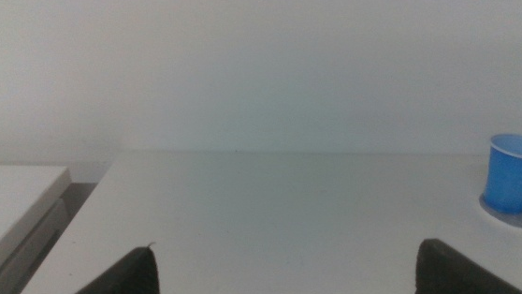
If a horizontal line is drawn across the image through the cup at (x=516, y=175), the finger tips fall below it.
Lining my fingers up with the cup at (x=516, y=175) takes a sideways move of 26.6 cm to the right.
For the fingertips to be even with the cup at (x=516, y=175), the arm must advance 33.0 cm.
